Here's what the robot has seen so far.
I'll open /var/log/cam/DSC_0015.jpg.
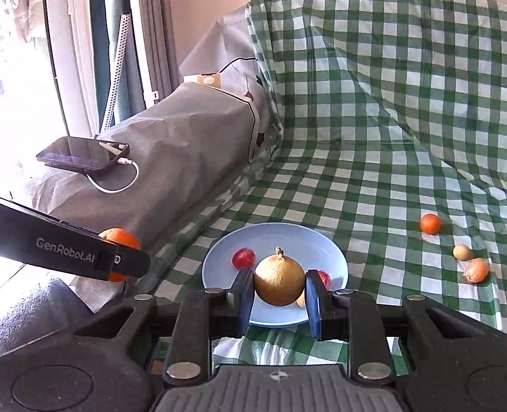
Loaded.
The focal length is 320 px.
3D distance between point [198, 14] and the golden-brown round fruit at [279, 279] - 1.143m.
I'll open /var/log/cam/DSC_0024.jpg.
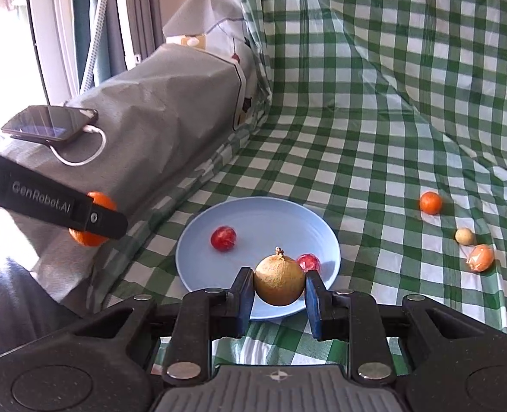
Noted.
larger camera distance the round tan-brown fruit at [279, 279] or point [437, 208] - Point [437, 208].
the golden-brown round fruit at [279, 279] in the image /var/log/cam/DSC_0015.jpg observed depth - 0.120m.
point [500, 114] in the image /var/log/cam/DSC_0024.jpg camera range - 0.529m.
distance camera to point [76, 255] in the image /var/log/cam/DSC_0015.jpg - 0.129m.
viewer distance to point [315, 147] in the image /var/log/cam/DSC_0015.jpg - 0.749m.
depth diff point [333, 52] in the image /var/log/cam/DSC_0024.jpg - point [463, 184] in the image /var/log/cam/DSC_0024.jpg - 0.137m.
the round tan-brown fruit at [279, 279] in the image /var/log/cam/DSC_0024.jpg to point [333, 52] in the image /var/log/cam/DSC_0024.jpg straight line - 0.651m.
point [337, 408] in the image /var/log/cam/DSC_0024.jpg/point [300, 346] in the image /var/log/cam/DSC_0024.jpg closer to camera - Point [337, 408] in the image /var/log/cam/DSC_0024.jpg.
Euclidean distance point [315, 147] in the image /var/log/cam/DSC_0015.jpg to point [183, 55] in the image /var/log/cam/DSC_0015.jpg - 0.699m.
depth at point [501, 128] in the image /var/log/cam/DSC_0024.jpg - 0.533m.
